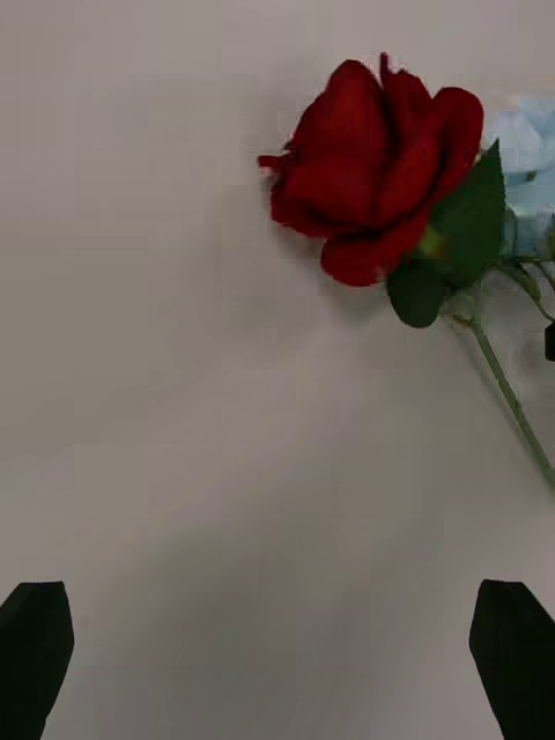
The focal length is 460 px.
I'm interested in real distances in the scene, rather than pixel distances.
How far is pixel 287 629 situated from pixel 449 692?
0.115 metres

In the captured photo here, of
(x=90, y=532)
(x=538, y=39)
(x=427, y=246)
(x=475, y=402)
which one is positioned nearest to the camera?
(x=90, y=532)

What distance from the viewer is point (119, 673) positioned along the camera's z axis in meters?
0.179

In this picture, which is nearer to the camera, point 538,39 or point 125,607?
point 125,607

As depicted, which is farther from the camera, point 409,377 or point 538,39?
point 538,39

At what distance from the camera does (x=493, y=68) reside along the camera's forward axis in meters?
0.318

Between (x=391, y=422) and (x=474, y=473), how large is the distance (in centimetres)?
7.0

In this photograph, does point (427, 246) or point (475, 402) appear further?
point (475, 402)

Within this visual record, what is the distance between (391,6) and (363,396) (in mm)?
246

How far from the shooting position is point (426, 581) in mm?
250

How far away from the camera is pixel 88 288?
18.8 cm

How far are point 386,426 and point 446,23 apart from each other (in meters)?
0.275

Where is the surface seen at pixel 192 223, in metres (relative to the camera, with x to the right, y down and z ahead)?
(-0.038, -0.068, 0.210)

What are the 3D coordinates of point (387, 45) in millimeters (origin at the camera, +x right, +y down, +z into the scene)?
(69, -200, 276)

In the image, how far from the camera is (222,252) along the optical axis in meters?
0.216

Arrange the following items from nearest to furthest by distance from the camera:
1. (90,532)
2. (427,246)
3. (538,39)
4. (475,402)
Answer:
(90,532) → (427,246) → (475,402) → (538,39)

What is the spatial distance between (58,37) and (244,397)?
0.175 metres

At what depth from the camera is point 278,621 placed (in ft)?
0.690

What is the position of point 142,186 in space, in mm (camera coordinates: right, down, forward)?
(-59, -82, 202)

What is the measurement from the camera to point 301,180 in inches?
8.01

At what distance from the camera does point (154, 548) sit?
0.189m

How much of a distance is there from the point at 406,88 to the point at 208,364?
6.11 inches

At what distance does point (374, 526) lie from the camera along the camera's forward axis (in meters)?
0.239
